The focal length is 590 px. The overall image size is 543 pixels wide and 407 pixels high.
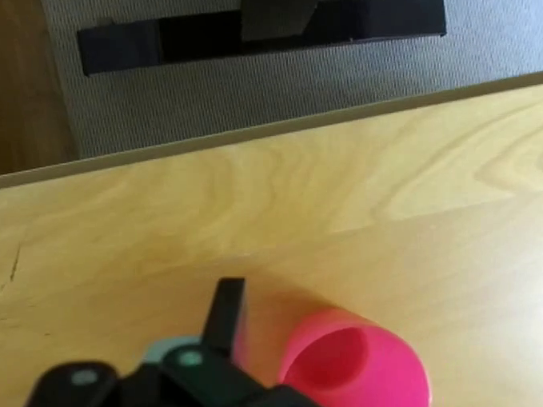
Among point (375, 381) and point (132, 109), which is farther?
point (132, 109)

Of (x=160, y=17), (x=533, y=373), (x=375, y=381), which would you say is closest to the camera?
(x=375, y=381)

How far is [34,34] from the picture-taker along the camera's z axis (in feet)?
3.704

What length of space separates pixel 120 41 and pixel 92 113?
182 mm

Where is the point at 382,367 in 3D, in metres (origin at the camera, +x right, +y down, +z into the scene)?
(0.066, 0.098, 0.341)

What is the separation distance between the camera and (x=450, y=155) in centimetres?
36.1

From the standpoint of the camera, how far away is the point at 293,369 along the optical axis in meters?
0.359

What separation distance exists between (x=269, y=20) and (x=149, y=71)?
1.215 feet

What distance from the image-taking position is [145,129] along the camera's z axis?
1.144 metres

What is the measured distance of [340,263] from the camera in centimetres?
36.1

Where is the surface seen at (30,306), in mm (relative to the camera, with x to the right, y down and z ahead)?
(-144, 62, 354)

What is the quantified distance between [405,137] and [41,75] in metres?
0.949

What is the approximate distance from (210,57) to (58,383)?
3.221ft

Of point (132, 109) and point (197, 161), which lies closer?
point (197, 161)

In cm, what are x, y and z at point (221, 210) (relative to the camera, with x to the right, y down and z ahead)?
(-3.0, 0.5, 35.7)

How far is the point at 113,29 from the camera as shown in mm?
1016

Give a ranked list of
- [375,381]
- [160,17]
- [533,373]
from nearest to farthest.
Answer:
[375,381] < [533,373] < [160,17]

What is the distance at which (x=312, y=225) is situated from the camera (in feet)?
1.180

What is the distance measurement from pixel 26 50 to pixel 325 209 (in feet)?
3.137

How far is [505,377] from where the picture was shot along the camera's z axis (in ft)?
1.210

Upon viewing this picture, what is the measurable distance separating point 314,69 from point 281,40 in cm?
13.4

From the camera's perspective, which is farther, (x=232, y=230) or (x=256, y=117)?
(x=256, y=117)

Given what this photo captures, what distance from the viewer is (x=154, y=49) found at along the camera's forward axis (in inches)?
40.15
